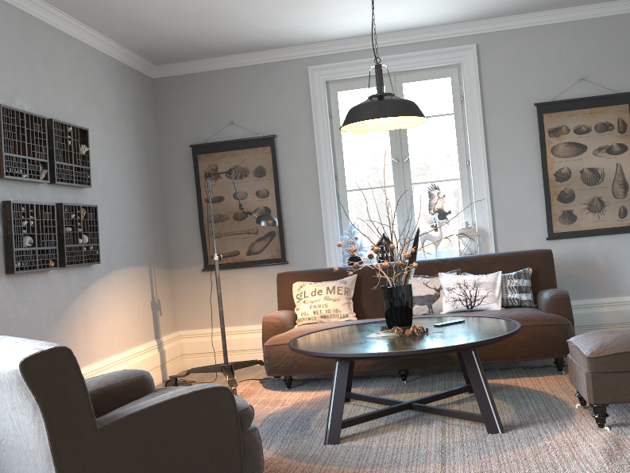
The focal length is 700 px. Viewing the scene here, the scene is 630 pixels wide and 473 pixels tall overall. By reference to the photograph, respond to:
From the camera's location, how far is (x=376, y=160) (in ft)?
20.1

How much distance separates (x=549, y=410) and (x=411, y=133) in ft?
9.68

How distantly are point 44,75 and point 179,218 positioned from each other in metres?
2.05

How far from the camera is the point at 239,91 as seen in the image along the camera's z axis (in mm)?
6287

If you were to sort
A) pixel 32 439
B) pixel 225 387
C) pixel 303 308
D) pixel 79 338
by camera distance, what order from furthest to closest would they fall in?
pixel 303 308 > pixel 79 338 > pixel 225 387 > pixel 32 439

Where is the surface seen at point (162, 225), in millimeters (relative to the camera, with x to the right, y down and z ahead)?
(-1360, -99, 6315)

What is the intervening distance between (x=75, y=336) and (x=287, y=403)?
4.83ft

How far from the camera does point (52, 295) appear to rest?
4452 mm

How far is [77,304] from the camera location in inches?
187

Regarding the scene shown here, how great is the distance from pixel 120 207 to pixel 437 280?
2.50 m

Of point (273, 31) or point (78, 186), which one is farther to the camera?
point (273, 31)

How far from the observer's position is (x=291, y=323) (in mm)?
5293

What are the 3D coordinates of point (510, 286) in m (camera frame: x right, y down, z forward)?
(1.42, 0.36, 5.09)

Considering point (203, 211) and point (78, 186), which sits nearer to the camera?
point (78, 186)

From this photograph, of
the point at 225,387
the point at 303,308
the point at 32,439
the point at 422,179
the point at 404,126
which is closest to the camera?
the point at 32,439

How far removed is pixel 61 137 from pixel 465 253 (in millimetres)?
3210

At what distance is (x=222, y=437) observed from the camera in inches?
103

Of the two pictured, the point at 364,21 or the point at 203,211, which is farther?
the point at 203,211

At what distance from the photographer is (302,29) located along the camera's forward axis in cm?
566

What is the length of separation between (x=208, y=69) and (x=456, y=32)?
2184 mm

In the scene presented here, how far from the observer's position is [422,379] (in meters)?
4.91

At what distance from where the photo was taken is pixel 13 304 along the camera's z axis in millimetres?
4046

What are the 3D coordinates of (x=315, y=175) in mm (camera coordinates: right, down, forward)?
(8, -534, 6172)
